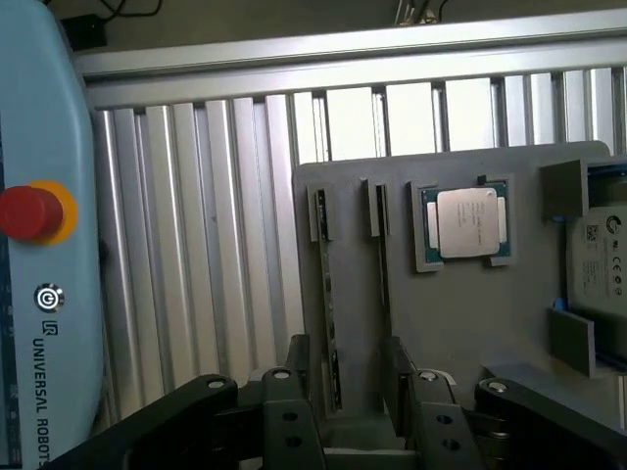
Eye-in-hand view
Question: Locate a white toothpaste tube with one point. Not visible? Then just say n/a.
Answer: n/a

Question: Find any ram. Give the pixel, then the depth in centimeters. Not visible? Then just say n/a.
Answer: (331, 313), 25.1 cm

